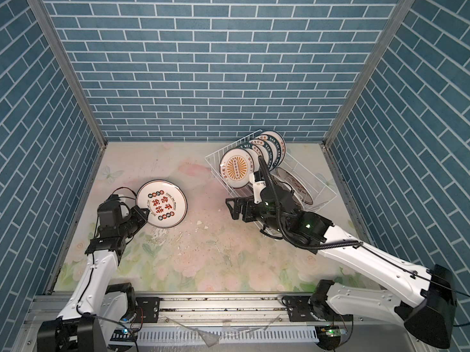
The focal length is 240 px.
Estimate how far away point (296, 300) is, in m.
0.77
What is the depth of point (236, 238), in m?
0.91
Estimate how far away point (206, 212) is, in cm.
97.9
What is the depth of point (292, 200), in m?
0.56
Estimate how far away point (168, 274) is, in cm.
82.4
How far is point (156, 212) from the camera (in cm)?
87.5
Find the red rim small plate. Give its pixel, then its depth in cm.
(282, 142), 103.0 cm
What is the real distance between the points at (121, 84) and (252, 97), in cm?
57.1
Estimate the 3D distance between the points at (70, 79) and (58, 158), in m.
0.33
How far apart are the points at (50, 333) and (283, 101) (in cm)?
108.3
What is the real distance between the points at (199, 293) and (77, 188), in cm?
68.3
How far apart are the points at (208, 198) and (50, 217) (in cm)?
60.2
